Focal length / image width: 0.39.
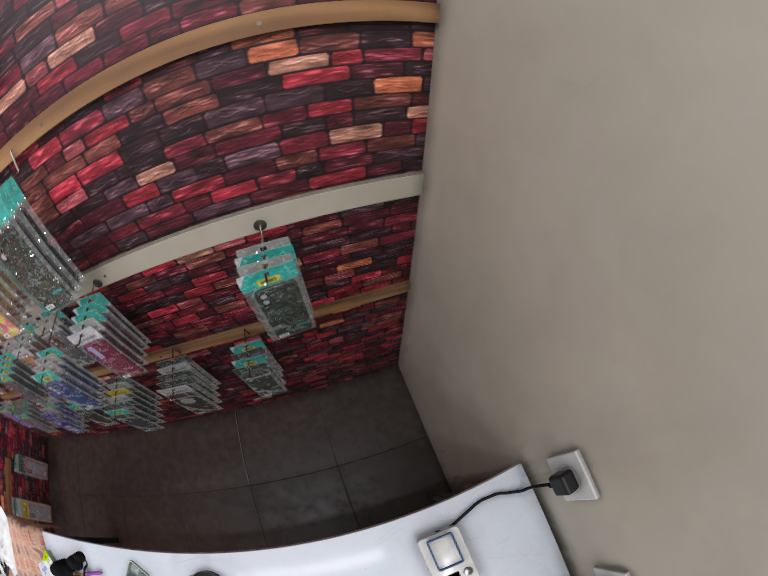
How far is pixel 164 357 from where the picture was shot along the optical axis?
2.289ft

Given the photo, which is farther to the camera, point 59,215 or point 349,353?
point 349,353

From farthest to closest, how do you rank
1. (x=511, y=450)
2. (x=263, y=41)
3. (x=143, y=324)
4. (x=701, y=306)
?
1. (x=143, y=324)
2. (x=511, y=450)
3. (x=263, y=41)
4. (x=701, y=306)

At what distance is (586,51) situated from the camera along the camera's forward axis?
0.516 ft

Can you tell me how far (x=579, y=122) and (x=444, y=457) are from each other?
1.11 meters

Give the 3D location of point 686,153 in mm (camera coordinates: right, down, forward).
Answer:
(214, -95, 117)

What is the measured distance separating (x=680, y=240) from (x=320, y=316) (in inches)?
31.94

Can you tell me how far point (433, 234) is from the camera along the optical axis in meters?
0.60

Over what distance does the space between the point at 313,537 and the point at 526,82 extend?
143.2 cm

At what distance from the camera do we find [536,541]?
1.117 feet

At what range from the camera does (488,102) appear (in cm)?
31.2

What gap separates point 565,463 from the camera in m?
0.32

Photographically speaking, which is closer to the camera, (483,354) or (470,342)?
(483,354)

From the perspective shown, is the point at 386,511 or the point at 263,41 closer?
the point at 263,41

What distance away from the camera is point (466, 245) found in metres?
0.49

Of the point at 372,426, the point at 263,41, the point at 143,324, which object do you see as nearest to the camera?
the point at 263,41

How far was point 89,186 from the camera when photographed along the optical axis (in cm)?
30.7

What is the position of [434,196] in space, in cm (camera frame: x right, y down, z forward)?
(9.7, -17.5, 54.8)

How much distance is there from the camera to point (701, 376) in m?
0.14

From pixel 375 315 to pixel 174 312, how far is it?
1.931ft

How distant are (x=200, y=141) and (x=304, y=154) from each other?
0.18m

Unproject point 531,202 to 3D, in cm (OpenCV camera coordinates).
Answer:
(17.1, -9.9, 30.8)

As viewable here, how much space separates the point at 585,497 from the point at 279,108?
71.5 centimetres
